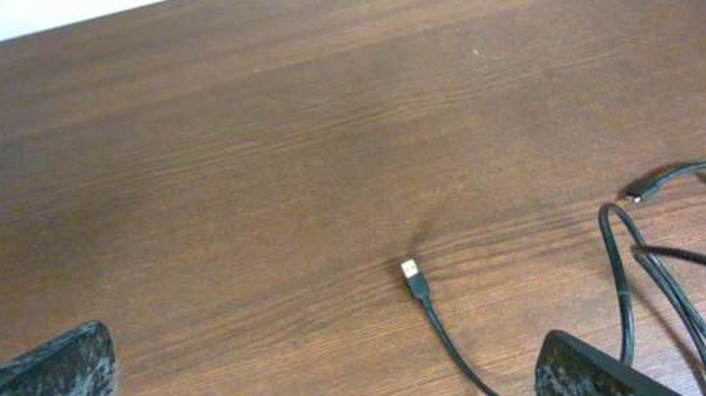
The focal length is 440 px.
Prompt: Tell me the distance between the camera and the spot at pixel (56, 395).
[a] 72 millimeters
[b] 39 millimeters
Response: a

Prompt: Range to the spot at pixel (189, 330)?
[a] 86 millimeters
[b] 42 millimeters
[c] 359 millimeters
[d] 175 millimeters
Response: c

Prompt: Depth estimate for the spot at pixel (565, 250), please.
[a] 564 millimeters
[b] 180 millimeters
[c] 385 millimeters
[d] 263 millimeters
Response: c

Prompt: The spot at pixel (93, 212) and the spot at pixel (68, 377): which one is nearer to the camera?
[a] the spot at pixel (68, 377)
[b] the spot at pixel (93, 212)
Response: a

Prompt: Could you work out the distance between the spot at pixel (68, 377) and the spot at pixel (93, 212)?
[a] 567 millimeters
[b] 382 millimeters
Response: b

Prompt: So how far away from us is the spot at pixel (522, 181) in this picture?
[a] 413 millimeters
[b] 706 millimeters
Response: a

Prompt: Distance, the spot at pixel (189, 330) to the spot at pixel (565, 250)?
[a] 199 millimeters
[b] 325 millimeters
[c] 121 millimeters
[d] 74 millimeters
Response: b

